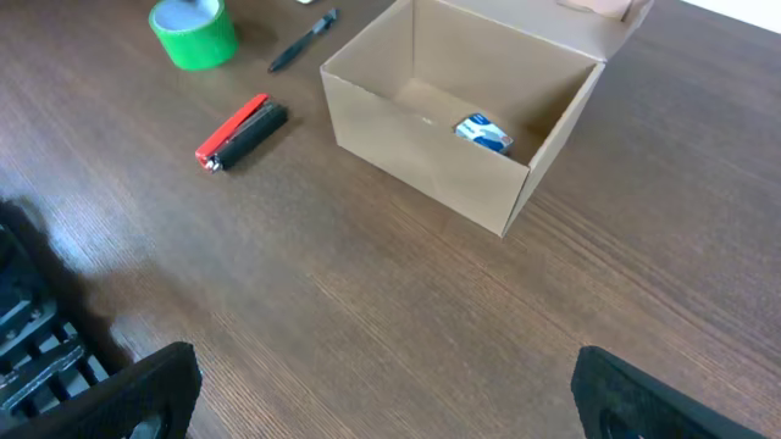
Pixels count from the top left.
### Relative to where the hand is now, is the box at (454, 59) left or right?
right

### How far in front of the end effector tip, along its axis, is the box?
369mm

